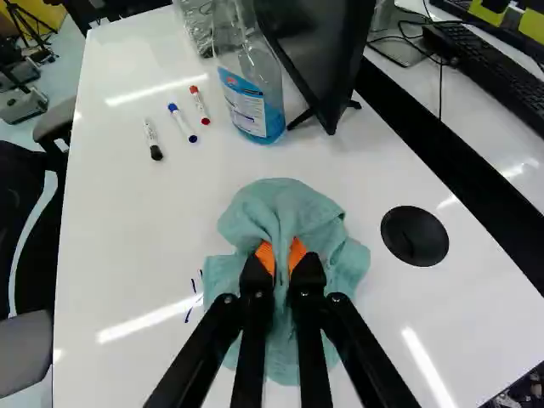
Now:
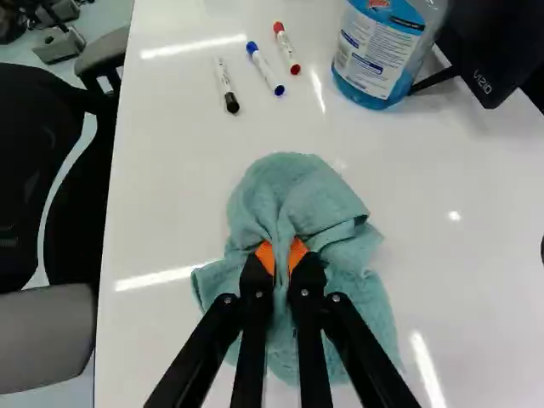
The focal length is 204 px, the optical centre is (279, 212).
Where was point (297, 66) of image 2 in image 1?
[206, 119]
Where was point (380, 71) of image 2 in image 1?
[253, 121]
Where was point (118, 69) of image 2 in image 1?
[69, 131]
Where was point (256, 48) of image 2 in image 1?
[175, 107]
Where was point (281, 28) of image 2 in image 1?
[195, 90]
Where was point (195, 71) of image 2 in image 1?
[129, 131]
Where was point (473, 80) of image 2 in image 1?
[318, 117]
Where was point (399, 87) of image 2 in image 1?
[270, 128]
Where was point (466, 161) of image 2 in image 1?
[328, 172]
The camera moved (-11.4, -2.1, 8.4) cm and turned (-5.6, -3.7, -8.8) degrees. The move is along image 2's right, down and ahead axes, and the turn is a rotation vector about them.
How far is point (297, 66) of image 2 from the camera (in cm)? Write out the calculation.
Same point in image 1: (206, 119)
Lens distortion: small
Without the rotation = (206, 119) rotated by (5.6, 3.7, 8.8) degrees = (234, 86)
Shift in x = 234 - 297 = -63 px
Pixels from centre = 234 - 279 = -45 px
Depth = (focal length × move right - pixels from centre × move ahead) / shift = (204 × (-11.4) - (-45) × 8.4) / (-63) = (-2325.6 - (-378)) / (-63) = -1947.6 / (-63) = 30.9 cm
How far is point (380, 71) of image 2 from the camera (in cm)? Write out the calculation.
Same point in image 1: (253, 121)
Lens distortion: small
Without the rotation = (253, 121) rotated by (5.6, 3.7, 8.8) degrees = (282, 94)
Shift in x = 282 - 380 = -98 px
Pixels from centre = 282 - 279 = 3 px
Depth = (focal length × move right - pixels from centre × move ahead) / shift = (204 × (-11.4) - 3 × 8.4) / (-98) = (-2325.6 - 25.2) / (-98) = -2350.8 / (-98) = 24.0 cm
